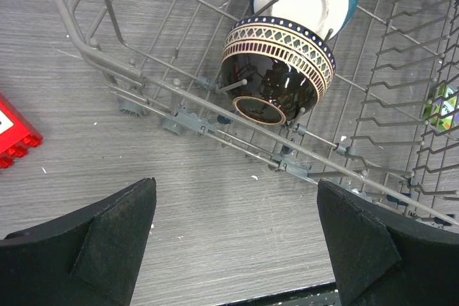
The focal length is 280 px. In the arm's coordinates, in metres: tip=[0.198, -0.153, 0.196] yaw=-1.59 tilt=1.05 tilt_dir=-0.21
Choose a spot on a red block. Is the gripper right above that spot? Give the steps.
Red block: at (4, 135)
Going straight down, the gripper lands at: (190, 192)
Offset right in the image ≈ -0.175 m
Offset up in the image ≈ 0.051 m
Image right, in the arm's axes = (cos(yaw), sin(yaw)) = (cos(-1.59), sin(-1.59)) = (-0.019, -1.000)
Image up, in the arm's axes = (-sin(yaw), cos(yaw)) = (1.000, -0.019)
Move = offset right · image right + offset up · image up = -0.175 · (-0.019, -1.000) + 0.051 · (1.000, -0.019) = (0.054, 0.174) m
Target = tip + move = (0.198, -0.153) + (0.054, 0.174) = (0.252, 0.021) m
Length of the move = √(0.054² + 0.174²) = 0.182 m
Lined up (within 0.02 m)? 0.182 ≥ 0.02, so no
